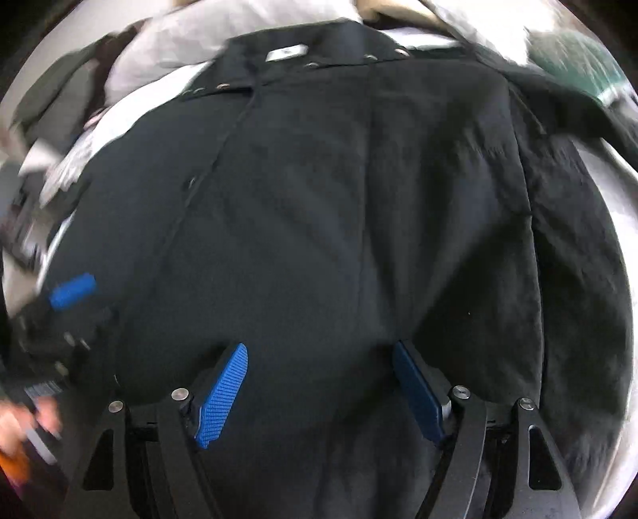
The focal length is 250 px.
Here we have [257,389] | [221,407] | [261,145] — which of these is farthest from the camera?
[261,145]

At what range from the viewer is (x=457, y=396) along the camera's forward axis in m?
0.068

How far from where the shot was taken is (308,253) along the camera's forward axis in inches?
4.82

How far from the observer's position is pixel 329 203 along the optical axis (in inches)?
5.15

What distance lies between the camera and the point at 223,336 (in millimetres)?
113

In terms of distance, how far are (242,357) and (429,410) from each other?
0.271ft

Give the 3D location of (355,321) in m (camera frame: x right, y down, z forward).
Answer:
(0.016, 0.020, 0.110)

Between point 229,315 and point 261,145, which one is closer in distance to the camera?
point 229,315

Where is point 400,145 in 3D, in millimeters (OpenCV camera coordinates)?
(55, -88, 143)

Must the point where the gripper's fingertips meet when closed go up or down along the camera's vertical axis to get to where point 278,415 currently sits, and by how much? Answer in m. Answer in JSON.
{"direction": "down", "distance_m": 0.027}

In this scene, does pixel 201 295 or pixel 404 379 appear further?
pixel 201 295

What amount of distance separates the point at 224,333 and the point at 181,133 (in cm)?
22.7

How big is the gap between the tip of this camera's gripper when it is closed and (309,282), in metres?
0.036

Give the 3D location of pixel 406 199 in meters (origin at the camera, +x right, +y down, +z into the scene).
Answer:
(0.049, -0.043, 0.128)

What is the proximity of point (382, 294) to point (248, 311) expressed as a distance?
2.57 inches

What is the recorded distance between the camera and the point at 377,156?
0.460 feet

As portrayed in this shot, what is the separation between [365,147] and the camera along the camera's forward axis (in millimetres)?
145

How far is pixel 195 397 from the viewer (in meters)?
0.070

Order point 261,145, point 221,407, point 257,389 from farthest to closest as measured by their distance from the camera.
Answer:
point 261,145
point 257,389
point 221,407

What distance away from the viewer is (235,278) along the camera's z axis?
4.86 inches

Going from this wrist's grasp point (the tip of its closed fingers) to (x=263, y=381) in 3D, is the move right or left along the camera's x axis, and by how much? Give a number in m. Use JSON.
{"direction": "left", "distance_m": 0.027}

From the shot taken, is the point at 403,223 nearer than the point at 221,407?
No

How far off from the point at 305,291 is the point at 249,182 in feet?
0.274

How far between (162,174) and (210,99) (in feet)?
0.489

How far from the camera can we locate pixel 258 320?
4.51 inches

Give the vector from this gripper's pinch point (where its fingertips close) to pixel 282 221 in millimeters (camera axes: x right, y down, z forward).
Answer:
(-21, -67, 2)

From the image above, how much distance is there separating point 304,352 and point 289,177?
10.2cm
